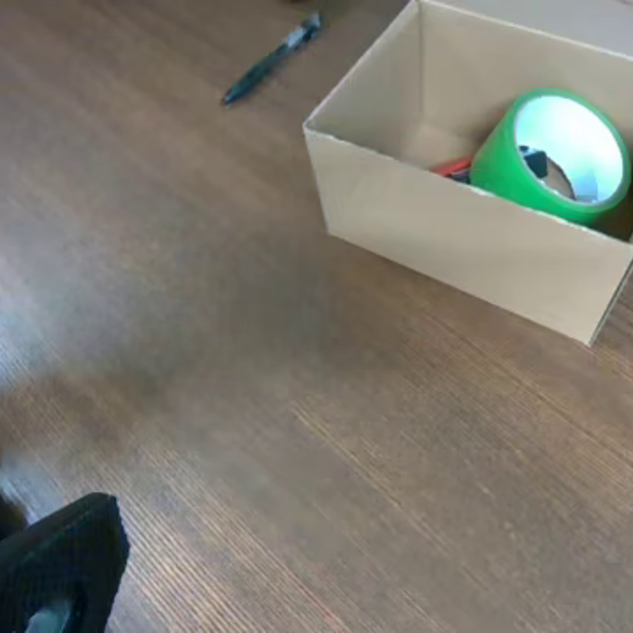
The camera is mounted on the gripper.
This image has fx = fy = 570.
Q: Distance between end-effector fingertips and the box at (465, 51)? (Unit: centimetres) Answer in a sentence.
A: The straight-line distance between the gripper tips and the box is 37.9cm.
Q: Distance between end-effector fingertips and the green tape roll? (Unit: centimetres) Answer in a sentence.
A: The straight-line distance between the gripper tips and the green tape roll is 32.8cm.
